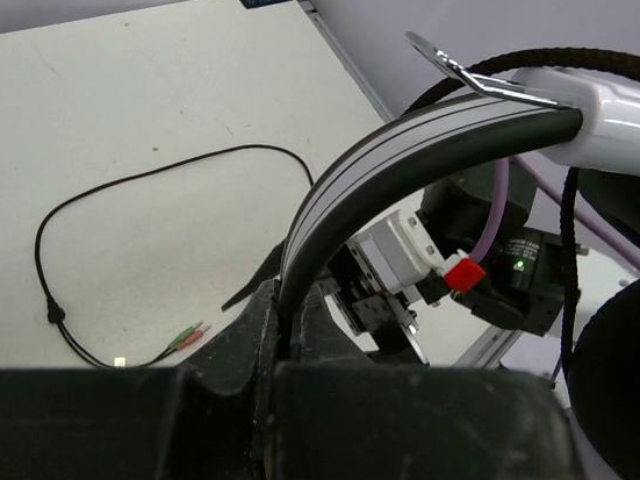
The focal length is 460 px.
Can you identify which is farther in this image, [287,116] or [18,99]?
[287,116]

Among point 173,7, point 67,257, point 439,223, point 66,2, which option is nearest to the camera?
point 439,223

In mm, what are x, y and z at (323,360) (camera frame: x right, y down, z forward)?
(1, 22, 83)

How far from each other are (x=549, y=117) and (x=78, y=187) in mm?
555

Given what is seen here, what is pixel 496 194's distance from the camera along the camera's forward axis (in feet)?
0.996

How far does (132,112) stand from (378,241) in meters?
0.463

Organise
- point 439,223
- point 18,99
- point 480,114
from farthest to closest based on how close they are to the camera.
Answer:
point 18,99 > point 439,223 > point 480,114

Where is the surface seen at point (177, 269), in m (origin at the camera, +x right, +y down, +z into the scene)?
(-0.174, 0.035, 0.552)

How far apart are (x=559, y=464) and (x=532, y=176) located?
333 mm

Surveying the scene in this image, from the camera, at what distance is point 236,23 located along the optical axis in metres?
0.738

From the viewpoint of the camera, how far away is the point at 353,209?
0.339 ft

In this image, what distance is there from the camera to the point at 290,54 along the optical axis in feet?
2.519

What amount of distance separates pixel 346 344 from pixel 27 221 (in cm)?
52.4

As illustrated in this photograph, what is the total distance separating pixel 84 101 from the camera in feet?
1.884

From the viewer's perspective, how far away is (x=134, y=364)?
494mm

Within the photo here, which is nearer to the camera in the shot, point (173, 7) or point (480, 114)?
point (480, 114)

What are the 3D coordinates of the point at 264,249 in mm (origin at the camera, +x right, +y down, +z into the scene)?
(-75, 13, 613)

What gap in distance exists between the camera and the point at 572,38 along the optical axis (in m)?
0.620

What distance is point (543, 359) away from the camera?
2.505 ft

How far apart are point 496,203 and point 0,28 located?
62.8 centimetres

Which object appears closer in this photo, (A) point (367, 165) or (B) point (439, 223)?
(A) point (367, 165)

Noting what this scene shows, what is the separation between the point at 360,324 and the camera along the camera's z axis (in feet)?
1.211

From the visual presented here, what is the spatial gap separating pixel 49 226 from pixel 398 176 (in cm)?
51.8
